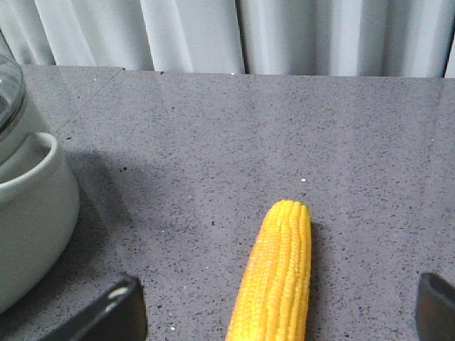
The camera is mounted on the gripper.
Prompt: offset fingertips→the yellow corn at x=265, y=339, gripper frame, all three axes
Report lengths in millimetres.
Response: It needs 9 millimetres to the left, 110 millimetres down and 116 millimetres forward.

